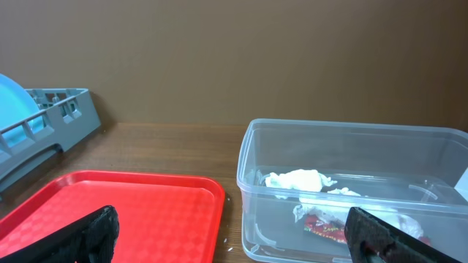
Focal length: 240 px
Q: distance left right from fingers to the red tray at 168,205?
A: 9.8 cm to the left
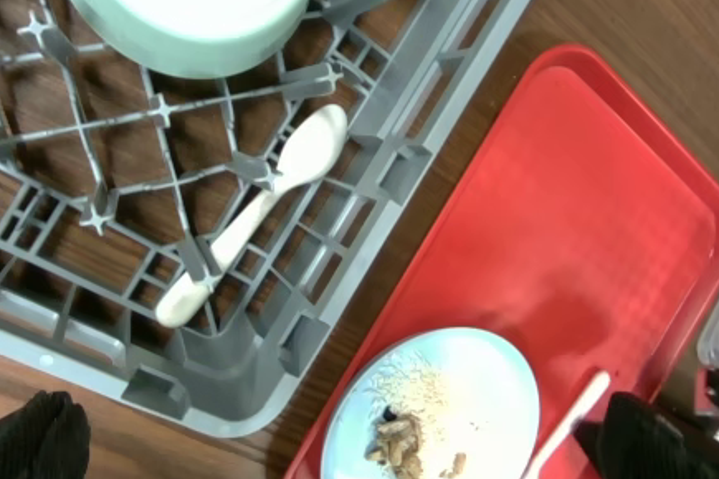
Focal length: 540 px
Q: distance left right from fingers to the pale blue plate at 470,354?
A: 9.4 cm to the right
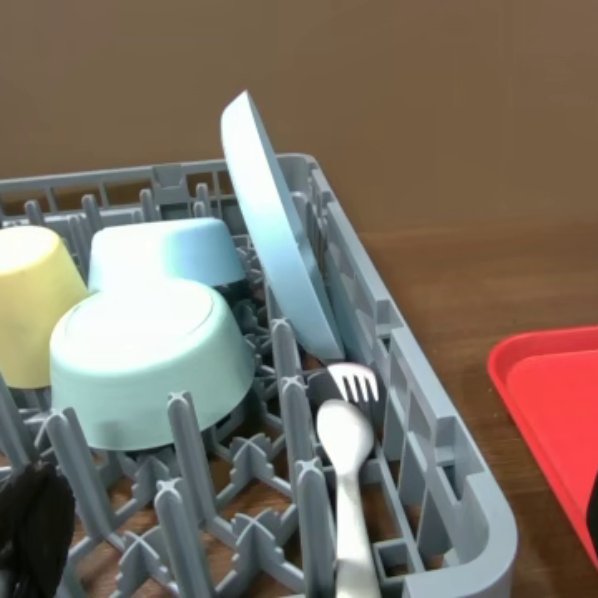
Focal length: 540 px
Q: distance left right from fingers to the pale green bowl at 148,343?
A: 9.4 cm to the left
